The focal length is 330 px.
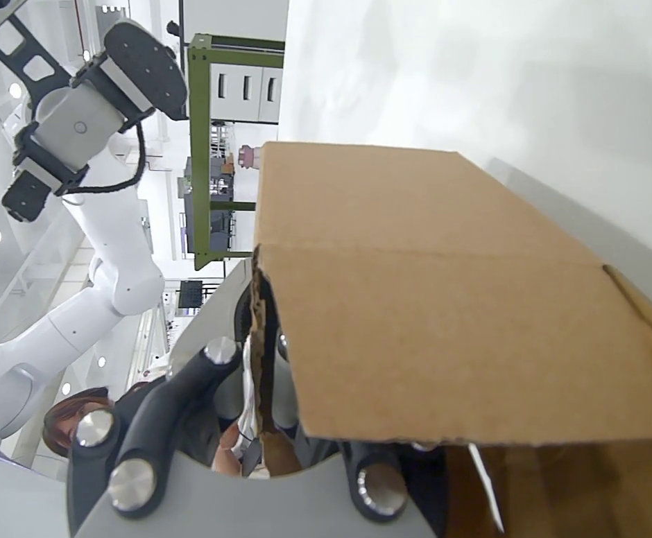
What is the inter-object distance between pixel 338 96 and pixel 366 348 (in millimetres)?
284

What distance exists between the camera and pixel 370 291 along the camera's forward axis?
0.075 meters

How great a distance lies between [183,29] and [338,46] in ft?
4.187

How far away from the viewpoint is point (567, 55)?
0.107 metres

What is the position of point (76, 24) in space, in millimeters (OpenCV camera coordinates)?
(-4179, -4163, 4614)

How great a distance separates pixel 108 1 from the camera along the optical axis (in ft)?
14.680

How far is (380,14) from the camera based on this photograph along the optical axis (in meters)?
0.214

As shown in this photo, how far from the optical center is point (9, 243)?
3.971 metres

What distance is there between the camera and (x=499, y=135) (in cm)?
13.7

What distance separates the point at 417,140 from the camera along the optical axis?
190 millimetres

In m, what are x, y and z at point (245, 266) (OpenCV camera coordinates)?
(-0.028, -0.002, 0.114)

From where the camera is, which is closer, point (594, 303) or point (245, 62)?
point (594, 303)

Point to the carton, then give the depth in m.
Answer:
[427,292], 0.077 m

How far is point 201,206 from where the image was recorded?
0.939 meters

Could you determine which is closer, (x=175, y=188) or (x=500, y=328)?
(x=500, y=328)

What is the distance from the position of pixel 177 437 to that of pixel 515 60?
16.4 cm

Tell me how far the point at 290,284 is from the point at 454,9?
0.162 metres

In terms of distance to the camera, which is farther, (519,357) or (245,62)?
(245,62)
